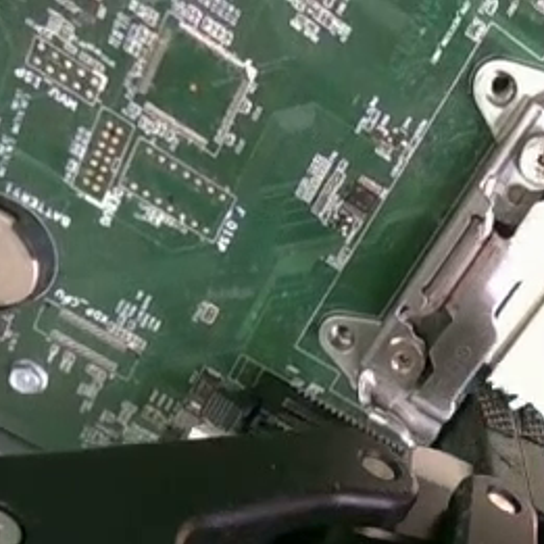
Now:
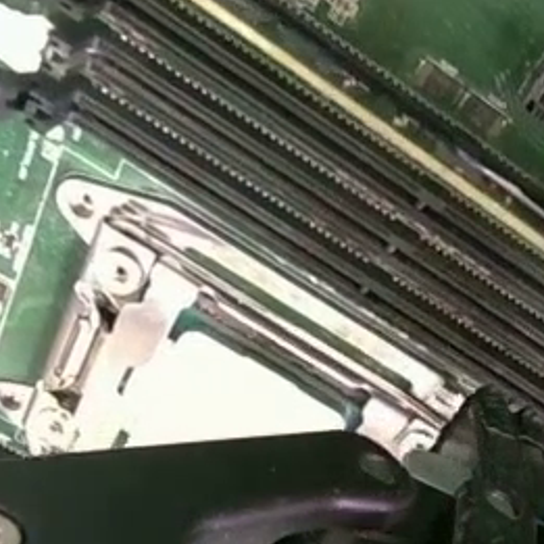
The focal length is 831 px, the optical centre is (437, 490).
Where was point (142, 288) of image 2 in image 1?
out of view
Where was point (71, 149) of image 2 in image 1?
[501, 25]
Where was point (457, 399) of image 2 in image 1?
out of view
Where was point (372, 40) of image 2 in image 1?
out of view
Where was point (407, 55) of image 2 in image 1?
out of view
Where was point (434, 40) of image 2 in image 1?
out of view
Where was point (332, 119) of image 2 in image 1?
out of view
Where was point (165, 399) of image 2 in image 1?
out of view
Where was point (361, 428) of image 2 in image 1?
out of view
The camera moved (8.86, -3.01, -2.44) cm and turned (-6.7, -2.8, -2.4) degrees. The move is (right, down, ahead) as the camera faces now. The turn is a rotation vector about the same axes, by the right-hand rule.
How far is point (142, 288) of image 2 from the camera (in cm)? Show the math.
Same point in image 1: out of view, so can't triangulate
Depth by eye: about 16.2 cm
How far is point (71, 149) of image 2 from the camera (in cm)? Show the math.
Same point in image 1: (501, 25)
Lens distortion: too large to triangulate
Depth by eye: about 15.2 cm
